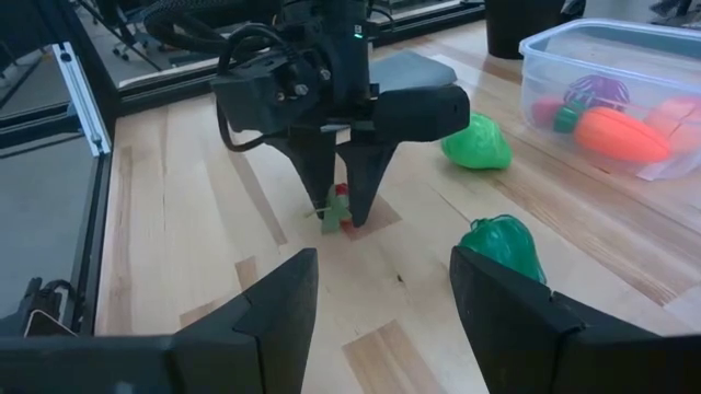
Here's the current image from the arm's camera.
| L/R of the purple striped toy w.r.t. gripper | right |
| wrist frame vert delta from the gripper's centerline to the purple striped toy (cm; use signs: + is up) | 4 |
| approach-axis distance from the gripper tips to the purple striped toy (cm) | 21 |
